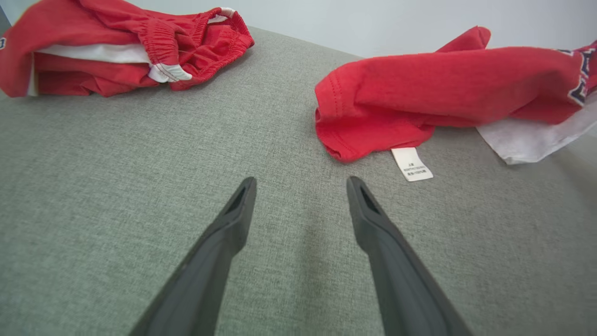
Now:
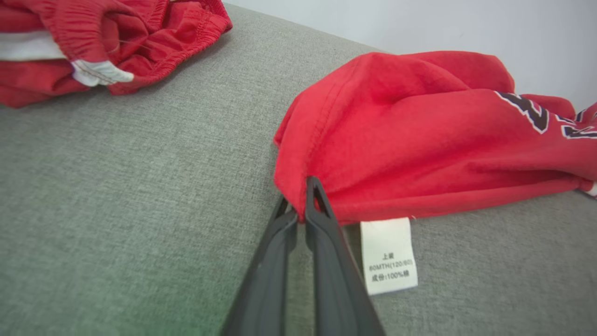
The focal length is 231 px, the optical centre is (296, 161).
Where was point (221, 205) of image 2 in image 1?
[253, 159]
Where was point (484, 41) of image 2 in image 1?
hidden
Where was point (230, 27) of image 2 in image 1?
[253, 43]
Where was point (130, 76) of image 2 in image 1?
[190, 76]
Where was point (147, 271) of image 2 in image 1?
[207, 194]
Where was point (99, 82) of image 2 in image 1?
[167, 79]
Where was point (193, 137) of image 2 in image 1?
[231, 118]
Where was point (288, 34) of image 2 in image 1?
[297, 49]
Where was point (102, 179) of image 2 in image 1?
[174, 141]
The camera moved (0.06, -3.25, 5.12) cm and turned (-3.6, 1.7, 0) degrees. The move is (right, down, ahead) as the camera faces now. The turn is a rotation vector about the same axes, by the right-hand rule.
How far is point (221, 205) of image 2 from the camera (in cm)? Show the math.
Match in image 1: (253, 159)
Lens distortion: small
Corrected for the turn = (253, 159) rotated by (3.6, -1.7, 0) degrees = (246, 144)
Parallax in y = 144 - 205 = -61 px
Pixels from centre = 144 - 161 = -17 px
Depth = (focal length * move down - pixels from centre * move ahead) / parallax = (231 * (-3.25) - (-17) * 5.12) / (-61) = (-750.75 - (-87.04)) / (-61) = -663.71 / (-61) = 10.9 cm
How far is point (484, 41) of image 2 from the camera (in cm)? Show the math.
Match in image 1: hidden, so can't triangulate
Depth by eye ~ 45.2 cm
